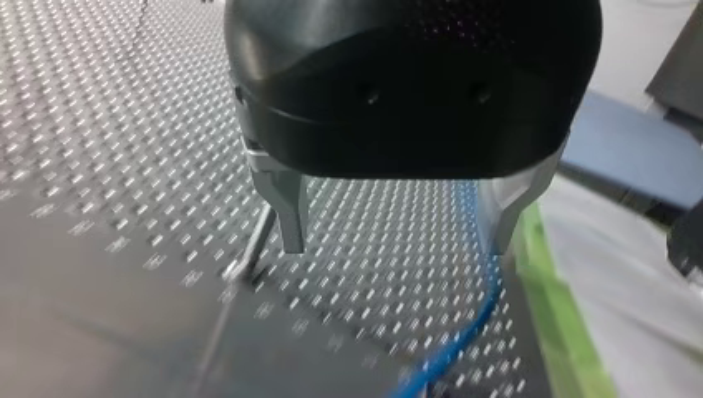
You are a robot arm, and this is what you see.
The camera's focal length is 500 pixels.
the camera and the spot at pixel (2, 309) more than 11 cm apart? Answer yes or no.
yes
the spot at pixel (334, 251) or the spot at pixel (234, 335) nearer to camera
the spot at pixel (234, 335)
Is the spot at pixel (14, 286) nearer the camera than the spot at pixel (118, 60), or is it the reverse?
the spot at pixel (14, 286)
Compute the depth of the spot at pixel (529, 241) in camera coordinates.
approximately 50.5 cm
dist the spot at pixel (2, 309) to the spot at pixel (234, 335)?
approximately 9.2 cm
